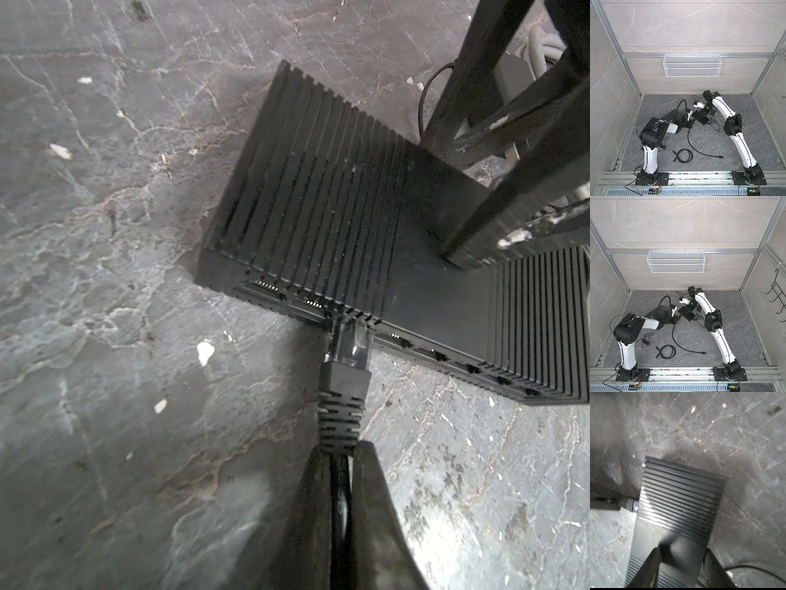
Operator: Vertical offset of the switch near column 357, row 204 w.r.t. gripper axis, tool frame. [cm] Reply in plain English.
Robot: To line the gripper up with the switch near column 357, row 204 in its own frame, it must move 6.1 centimetres up.
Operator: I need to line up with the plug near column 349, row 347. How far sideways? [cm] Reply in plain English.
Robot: The left/right displacement of the plug near column 349, row 347 relative to the tool tip is 0.3 centimetres to the right.
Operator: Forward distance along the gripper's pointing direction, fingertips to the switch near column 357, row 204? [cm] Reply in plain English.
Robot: Projected onto the approach axis, the distance from the fingertips to the switch near column 357, row 204 comes to 4.1 centimetres.
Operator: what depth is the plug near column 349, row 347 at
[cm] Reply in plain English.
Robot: The distance from the camera to the plug near column 349, row 347 comes out to 9.6 centimetres.
